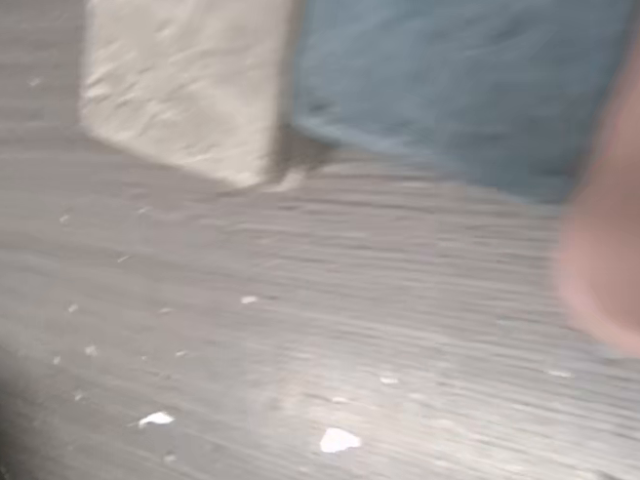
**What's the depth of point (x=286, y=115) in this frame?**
157 mm.

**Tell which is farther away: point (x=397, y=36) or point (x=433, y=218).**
Point (x=433, y=218).

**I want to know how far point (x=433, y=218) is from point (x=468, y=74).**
50 mm.

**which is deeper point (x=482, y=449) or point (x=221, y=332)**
Point (x=221, y=332).

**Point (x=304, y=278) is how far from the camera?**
204 mm.

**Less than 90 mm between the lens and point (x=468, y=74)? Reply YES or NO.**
NO.

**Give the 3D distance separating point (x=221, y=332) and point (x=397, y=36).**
119 mm.

